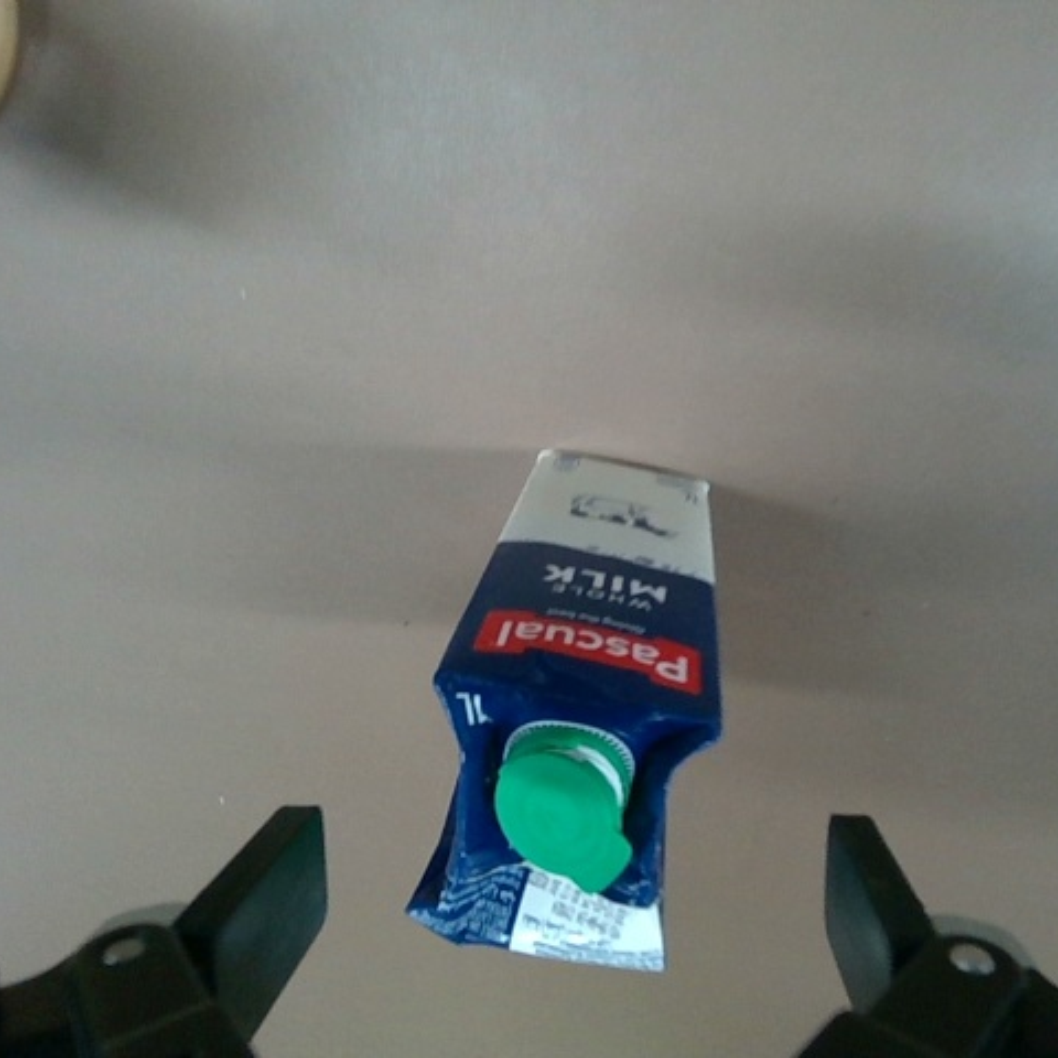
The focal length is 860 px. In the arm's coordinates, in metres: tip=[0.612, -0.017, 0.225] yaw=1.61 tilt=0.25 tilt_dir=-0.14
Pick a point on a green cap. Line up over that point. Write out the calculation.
Green cap: at (567, 772)
Spot straight below the gripper: (589, 779)
Offset right in the picture ≈ -0.005 m
Offset up in the picture ≈ 0.002 m
Picture right, in the arm's axes = (cos(yaw), sin(yaw)) = (cos(1.61), sin(1.61)) = (-0.039, 0.999)
Picture up, in the arm's axes = (-sin(yaw), cos(yaw)) = (-0.999, -0.039)
Move = offset right × picture right + offset up × picture up = -0.005 × (-0.039, 0.999) + 0.002 × (-0.999, -0.039) = (-0.002, -0.005) m
New position = tip + move = (0.612, -0.017) + (-0.002, -0.005) = (0.610, -0.022) m
Length of the move = √((-0.002)² + (-0.005)²) = 0.005 m
Lined up already (within 0.02 m)? 0.005 < 0.02, so yes
